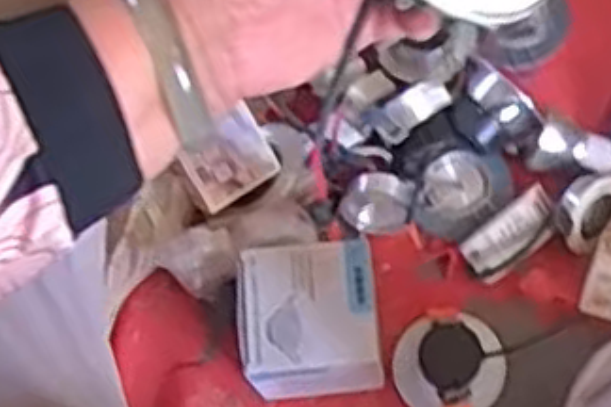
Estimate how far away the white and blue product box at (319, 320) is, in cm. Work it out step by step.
Opposite edges: (310, 242), (309, 399)
Real size ≈ 11.9 cm
Size in the image = sqrt((310 - 309)^2 + (399 - 242)^2) = 157 px
Focal length ≈ 1110 px
Depth = focal length * real size / size in the image = 1110 * 11.9 / 157 = 84.1 cm
